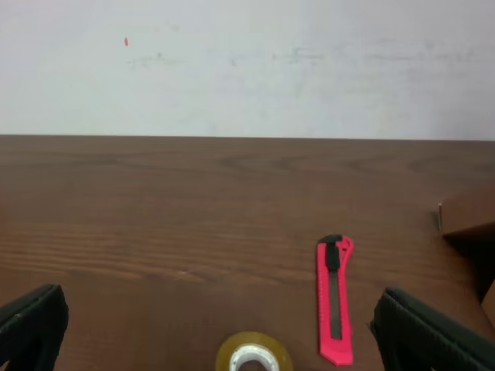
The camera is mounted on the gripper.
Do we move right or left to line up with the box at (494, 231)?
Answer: The answer is right.
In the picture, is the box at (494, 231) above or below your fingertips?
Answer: The box at (494, 231) appears above the fingertips in the picture.
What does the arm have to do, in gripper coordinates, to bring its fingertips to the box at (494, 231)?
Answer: Move 0.247m to the right, 0.094m down and 0.177m forward.
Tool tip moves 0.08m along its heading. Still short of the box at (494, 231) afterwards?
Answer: yes
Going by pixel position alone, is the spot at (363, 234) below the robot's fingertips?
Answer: No.
